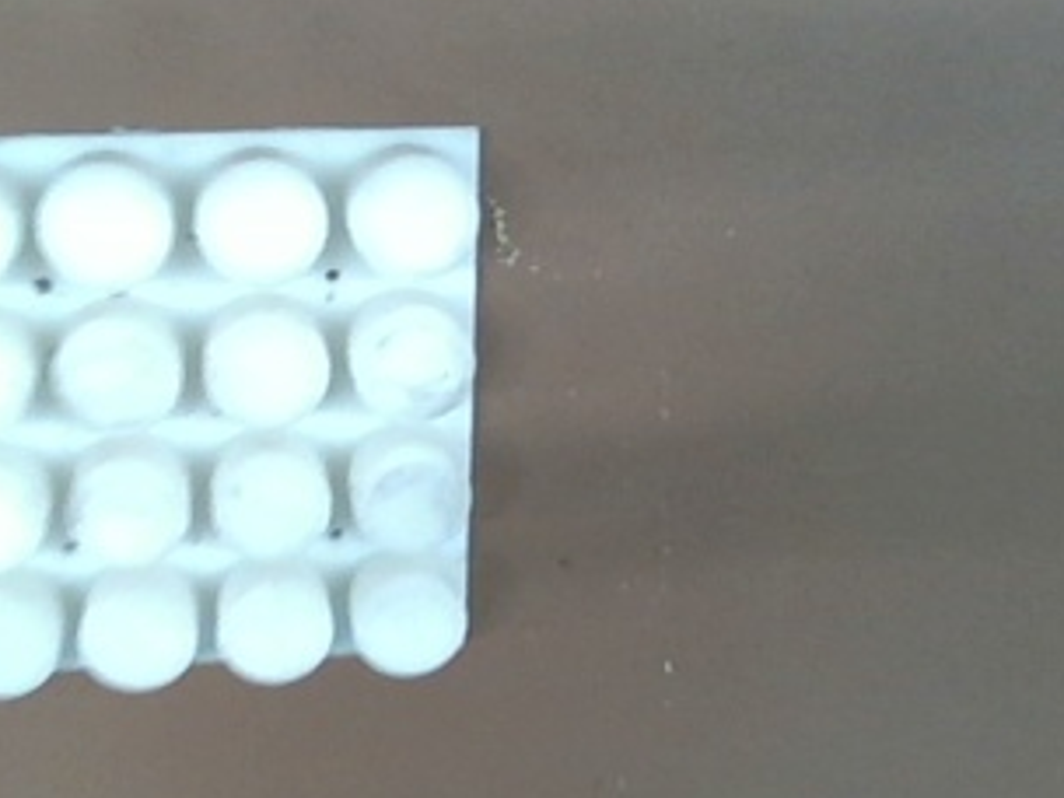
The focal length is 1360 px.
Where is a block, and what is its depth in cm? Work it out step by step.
Pixel: (190, 355)
Edge pixels: (174, 134), (190, 669)
Apparent span = √((190 - 174)² + (669 - 134)²) = 535 px
Actual span ≈ 12.2 cm
Depth = focal length · actual span / apparent span = 1360 · 12.2 / 535 = 31.0 cm
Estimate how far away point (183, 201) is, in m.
0.29
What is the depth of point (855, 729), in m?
0.37
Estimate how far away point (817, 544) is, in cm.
34.6
